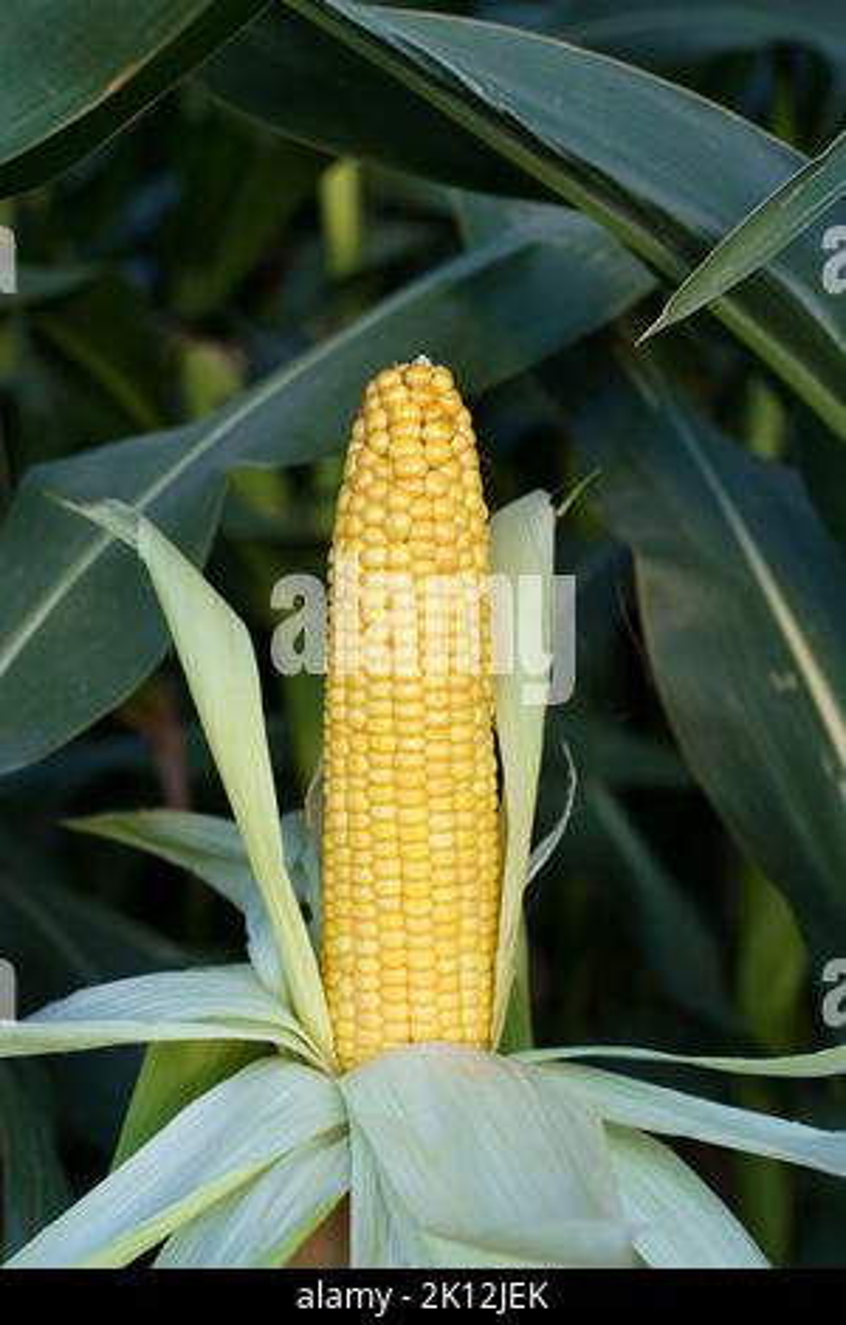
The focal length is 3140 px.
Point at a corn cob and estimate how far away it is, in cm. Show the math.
Location: (413, 731)
Edge pixels: (407, 1041), (413, 365)
Span in pixels = √((413 - 407)² + (1041 - 365)²) = 676 px
Real span ≈ 18.4 cm
Distance = focal length · real span / span in pixels = 3140 · 18.4 / 676 = 85.5 cm
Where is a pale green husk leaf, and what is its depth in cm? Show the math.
Location: (232, 734)
Edge pixels: (119, 503), (328, 1055)
Span in pixels = √((328 - 119)² + (1055 - 503)²) = 590 px
Real span ≈ 16.1 cm
Distance = focal length · real span / span in pixels = 3140 · 16.1 / 590 = 85.7 cm
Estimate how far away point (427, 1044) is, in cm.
85.0
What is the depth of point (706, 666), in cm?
113.0
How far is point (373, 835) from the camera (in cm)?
85.6
